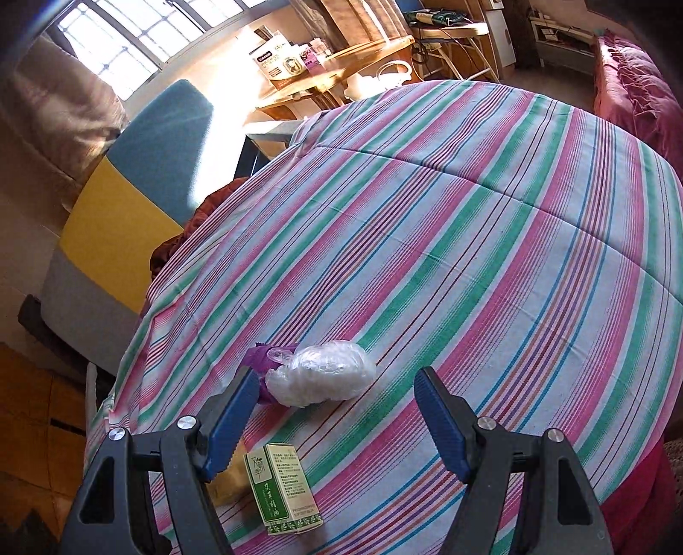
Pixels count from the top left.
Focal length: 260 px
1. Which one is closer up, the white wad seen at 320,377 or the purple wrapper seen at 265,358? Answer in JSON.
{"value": "white wad"}
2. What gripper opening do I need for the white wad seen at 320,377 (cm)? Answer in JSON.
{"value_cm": 3.8}
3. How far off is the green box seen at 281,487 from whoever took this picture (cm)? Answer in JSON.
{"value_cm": 14.3}
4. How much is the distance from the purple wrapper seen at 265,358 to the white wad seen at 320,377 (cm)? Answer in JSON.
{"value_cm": 5.8}
